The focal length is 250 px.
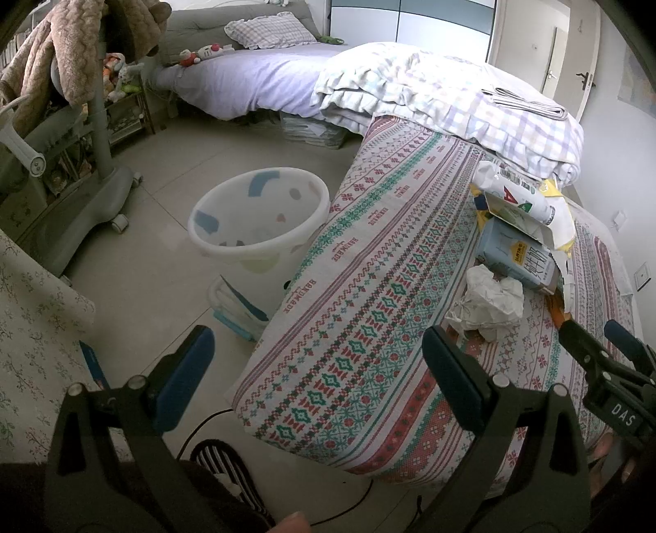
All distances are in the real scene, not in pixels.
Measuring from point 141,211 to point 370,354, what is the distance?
91.4cm

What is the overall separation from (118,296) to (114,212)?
32.0 centimetres

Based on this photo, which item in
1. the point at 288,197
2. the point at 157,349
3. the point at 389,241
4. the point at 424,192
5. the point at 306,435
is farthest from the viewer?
the point at 157,349

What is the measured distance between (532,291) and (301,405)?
298 mm

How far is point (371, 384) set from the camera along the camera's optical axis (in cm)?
17.5

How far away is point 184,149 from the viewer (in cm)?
103.0

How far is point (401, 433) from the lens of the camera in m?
0.148

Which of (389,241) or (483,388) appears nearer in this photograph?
(483,388)

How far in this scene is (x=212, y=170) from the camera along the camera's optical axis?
0.891 metres

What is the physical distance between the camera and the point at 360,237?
269 mm

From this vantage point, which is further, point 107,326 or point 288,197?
point 107,326

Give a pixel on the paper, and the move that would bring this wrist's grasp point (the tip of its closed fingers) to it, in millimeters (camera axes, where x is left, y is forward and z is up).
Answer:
(488,303), offset (-141, 42, -2)

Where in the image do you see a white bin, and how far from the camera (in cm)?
[258,217], 41.4 cm

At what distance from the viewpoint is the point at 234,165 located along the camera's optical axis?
0.914 m

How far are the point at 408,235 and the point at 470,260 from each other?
8.2 cm

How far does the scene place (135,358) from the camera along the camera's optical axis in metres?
0.441

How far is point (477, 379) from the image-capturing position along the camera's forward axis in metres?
0.065

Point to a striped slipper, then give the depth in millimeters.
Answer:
[222,459], 322 millimeters

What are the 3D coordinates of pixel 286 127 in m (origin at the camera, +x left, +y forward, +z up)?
(0.137, 0.985, 0.564)

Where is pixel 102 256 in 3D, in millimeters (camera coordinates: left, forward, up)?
(715, 612, 8)
